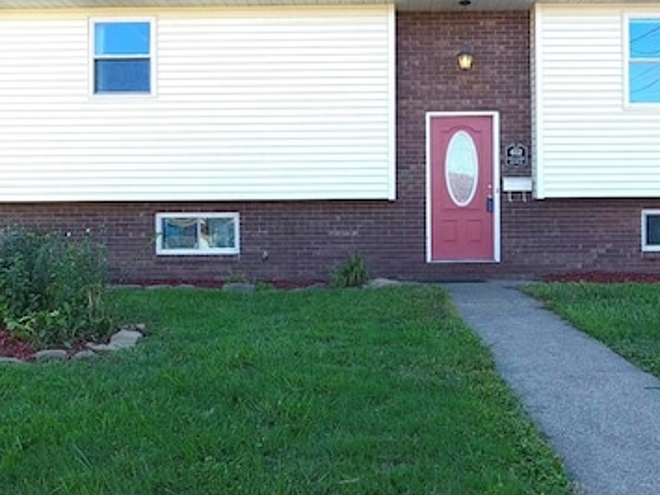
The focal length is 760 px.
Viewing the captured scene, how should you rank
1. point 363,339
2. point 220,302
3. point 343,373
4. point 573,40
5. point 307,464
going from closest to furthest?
point 307,464 < point 343,373 < point 363,339 < point 220,302 < point 573,40

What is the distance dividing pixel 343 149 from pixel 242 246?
194cm

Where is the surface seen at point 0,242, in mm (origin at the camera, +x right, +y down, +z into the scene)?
(-2721, -42, 6448)

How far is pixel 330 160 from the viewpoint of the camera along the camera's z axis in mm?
10187

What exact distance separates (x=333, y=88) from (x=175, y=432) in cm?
718

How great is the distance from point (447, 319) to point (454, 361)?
1686 mm

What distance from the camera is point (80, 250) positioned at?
6.29m

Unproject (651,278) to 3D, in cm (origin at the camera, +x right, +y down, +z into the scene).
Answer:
(434, 41, 996)

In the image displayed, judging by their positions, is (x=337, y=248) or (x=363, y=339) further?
(x=337, y=248)

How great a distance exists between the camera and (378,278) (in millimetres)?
10321

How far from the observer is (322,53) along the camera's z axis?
10.2 metres

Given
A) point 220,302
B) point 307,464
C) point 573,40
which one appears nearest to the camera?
point 307,464

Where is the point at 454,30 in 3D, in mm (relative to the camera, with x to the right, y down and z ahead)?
(1745, -3030, 10408)

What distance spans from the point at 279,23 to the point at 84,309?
560cm

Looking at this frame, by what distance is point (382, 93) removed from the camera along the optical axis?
10.1 metres

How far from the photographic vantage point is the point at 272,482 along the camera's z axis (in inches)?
123

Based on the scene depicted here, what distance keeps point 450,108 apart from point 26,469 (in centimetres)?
820

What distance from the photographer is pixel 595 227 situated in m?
10.3

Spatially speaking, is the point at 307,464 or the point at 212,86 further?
the point at 212,86

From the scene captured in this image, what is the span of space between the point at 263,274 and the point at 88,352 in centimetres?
498

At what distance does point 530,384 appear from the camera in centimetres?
477

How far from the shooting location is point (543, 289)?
8.62m

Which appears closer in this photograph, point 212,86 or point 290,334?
point 290,334
